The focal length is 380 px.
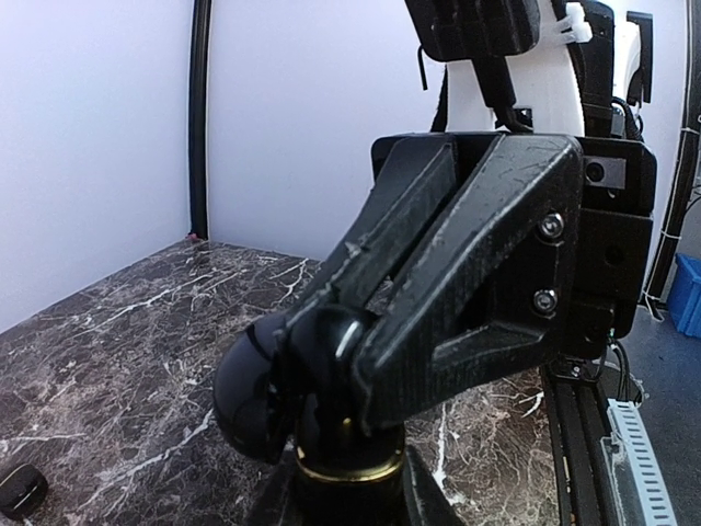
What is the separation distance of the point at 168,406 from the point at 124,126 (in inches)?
20.97

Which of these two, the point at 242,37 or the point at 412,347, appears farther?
the point at 242,37

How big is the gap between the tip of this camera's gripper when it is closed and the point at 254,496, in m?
0.216

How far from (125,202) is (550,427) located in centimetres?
76.6

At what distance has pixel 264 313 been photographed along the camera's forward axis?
519 mm

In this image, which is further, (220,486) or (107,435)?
(107,435)

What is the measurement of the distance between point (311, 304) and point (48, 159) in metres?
0.624

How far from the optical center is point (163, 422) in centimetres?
31.1

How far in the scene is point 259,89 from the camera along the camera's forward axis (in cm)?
71.6

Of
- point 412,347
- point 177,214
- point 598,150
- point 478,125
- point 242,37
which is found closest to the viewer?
point 412,347

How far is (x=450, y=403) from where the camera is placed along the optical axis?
367mm

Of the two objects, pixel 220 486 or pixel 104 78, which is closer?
pixel 220 486

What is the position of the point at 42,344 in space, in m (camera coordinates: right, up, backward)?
(-0.399, -0.107, -0.383)

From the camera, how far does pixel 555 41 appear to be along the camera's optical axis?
0.298 feet

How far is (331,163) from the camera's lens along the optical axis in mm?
722

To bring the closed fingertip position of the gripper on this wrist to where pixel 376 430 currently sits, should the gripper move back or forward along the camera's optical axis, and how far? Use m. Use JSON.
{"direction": "back", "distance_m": 0.027}

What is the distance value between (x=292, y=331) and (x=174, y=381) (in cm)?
36.7

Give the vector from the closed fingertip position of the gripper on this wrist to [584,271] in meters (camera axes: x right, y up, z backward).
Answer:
(0.074, 0.052, -0.009)

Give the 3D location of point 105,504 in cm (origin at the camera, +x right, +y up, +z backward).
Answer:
(-18.7, -19.0, -21.4)

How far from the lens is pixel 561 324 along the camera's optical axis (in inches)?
3.77

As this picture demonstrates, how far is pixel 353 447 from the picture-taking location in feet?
0.205

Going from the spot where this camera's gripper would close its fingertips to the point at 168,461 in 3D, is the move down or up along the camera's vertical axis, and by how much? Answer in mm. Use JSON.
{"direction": "down", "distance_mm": 116}

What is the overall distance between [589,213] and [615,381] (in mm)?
434

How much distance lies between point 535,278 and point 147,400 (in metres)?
0.375

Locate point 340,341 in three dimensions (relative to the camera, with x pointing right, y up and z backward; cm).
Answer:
(0.0, -1.2, -6.0)

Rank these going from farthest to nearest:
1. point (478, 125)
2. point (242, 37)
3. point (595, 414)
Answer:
point (242, 37) > point (595, 414) > point (478, 125)

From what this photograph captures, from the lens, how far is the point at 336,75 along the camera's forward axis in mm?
657
